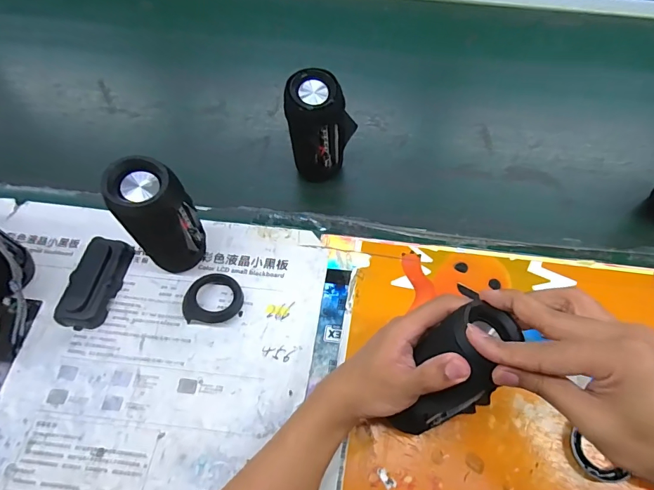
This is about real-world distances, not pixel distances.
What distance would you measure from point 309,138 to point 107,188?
224mm

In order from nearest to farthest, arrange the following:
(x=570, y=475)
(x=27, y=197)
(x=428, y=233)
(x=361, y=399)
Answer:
(x=361, y=399), (x=570, y=475), (x=428, y=233), (x=27, y=197)

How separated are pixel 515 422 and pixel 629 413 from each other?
0.648ft

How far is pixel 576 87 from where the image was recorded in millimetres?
656

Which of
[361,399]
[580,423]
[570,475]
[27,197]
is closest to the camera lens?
[580,423]

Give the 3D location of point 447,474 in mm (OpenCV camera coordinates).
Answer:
(120, 229, 388)

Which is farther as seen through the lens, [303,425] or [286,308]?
[286,308]

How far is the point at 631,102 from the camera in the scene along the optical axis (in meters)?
0.609

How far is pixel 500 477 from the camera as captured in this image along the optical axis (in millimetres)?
382

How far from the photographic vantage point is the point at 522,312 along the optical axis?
0.981 feet

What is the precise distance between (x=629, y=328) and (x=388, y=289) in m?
0.262

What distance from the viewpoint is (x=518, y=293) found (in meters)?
0.306

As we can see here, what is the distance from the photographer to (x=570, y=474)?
14.96 inches

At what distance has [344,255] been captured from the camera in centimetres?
50.3

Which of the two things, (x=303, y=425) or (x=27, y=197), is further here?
(x=27, y=197)

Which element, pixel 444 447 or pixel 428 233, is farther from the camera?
pixel 428 233

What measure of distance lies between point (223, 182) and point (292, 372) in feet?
0.891

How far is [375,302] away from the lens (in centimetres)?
47.2

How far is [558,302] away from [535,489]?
208 mm

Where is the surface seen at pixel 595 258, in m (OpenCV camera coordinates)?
(0.341, 0.018, 0.484)

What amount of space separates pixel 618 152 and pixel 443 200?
10.77 inches

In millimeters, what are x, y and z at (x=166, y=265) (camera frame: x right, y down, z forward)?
(-181, 25, 485)

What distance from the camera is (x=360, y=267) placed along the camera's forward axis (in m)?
0.494
